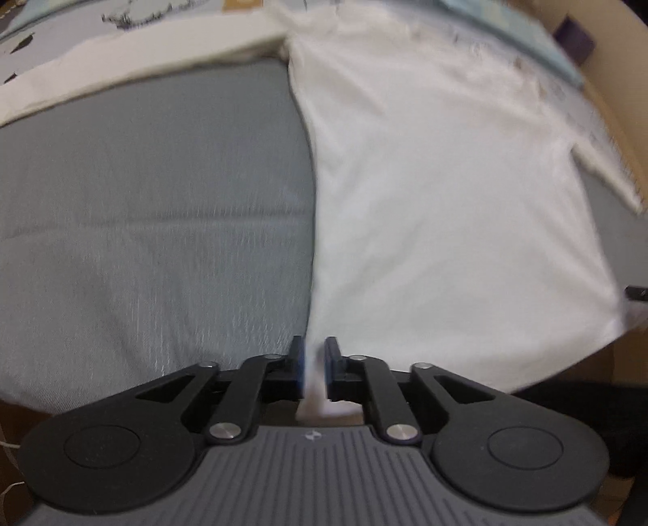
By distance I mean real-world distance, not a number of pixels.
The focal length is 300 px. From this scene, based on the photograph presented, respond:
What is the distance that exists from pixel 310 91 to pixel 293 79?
0.025 meters

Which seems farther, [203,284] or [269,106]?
[269,106]

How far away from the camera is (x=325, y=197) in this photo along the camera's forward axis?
0.227 meters

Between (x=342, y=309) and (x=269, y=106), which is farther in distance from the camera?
(x=269, y=106)

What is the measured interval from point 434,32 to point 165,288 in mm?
601

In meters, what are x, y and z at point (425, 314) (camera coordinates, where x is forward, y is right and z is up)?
(0.216, 0.082, -0.033)

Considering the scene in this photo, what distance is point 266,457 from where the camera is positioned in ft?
0.173

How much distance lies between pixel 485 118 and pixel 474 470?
428 mm

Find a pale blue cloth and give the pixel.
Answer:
[526,36]

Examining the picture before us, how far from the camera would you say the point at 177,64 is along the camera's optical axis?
24.1 cm

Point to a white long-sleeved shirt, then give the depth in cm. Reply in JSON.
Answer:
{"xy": [445, 194], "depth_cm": 26.0}

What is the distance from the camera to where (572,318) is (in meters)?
0.258

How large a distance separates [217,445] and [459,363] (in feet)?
0.670

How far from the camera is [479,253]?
24.8 cm

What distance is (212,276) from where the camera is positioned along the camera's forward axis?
191mm

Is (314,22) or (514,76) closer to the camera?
(314,22)

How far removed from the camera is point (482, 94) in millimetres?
355

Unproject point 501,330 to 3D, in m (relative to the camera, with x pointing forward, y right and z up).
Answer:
(0.228, 0.163, -0.053)

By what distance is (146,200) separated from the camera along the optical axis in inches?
7.66
